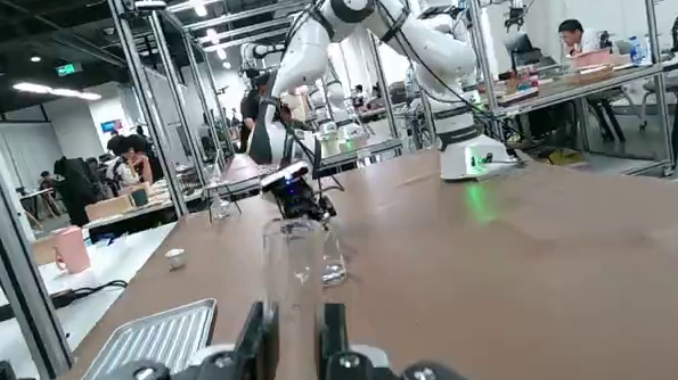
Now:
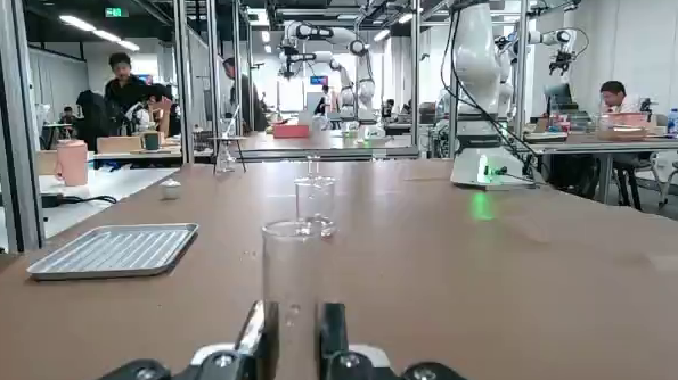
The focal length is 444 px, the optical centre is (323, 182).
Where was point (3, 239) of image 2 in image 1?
[31, 366]
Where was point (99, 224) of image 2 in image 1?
[119, 323]
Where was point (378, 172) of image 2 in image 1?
[370, 182]
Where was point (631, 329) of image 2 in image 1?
[652, 333]
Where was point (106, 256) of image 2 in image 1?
hidden
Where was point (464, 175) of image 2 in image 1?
[453, 170]
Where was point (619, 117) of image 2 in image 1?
[583, 60]
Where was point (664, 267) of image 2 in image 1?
[665, 244]
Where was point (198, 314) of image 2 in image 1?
out of view
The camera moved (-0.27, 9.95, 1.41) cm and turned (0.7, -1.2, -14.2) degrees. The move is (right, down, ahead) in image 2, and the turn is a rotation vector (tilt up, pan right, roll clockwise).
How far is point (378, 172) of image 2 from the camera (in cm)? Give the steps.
Match in image 1: (370, 182)
Lens distortion: small
With the camera's turn undone = (370, 182) rotated by (-0.7, 1.2, 14.2) degrees = (377, 200)
Shift in y = 200 - 172 = 28 px
Pixels from centre = 200 - 182 = 18 px
Depth = (focal length * move down - pixels from centre * move ahead) / shift = (444 * 9.95 - 18 * 1.41) / 28 = (4417.8 - 25.38) / 28 = 4392.42 / 28 = 156.9 cm
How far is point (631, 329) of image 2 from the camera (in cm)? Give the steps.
Match in image 1: (652, 333)
Lens distortion: small
With the camera's turn undone = (652, 333) rotated by (-0.7, 1.2, 14.2) degrees = (619, 420)
Shift in y = 420 - 329 = 91 px
Pixels from centre = 420 - 182 = 238 px
Depth = (focal length * move down - pixels from centre * move ahead) / shift = (444 * 9.95 - 238 * 1.41) / 91 = (4417.8 - 335.58) / 91 = 4082.22 / 91 = 44.9 cm
